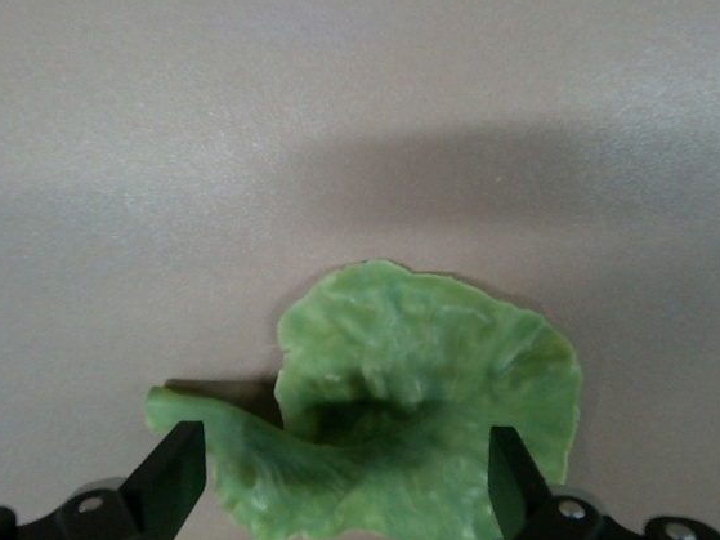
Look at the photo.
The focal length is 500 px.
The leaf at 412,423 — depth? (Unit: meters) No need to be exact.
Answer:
0.17 meters, roughly.
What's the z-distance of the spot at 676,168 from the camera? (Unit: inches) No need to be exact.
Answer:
Estimated at 6 inches.
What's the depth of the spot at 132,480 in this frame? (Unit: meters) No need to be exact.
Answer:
Roughly 0.12 meters from the viewpoint.
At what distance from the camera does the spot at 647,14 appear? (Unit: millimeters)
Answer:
151 millimeters, roughly.
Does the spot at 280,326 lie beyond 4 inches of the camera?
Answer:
yep
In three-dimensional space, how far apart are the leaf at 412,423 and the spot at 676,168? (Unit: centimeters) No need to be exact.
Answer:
Somewhere around 12 centimeters.
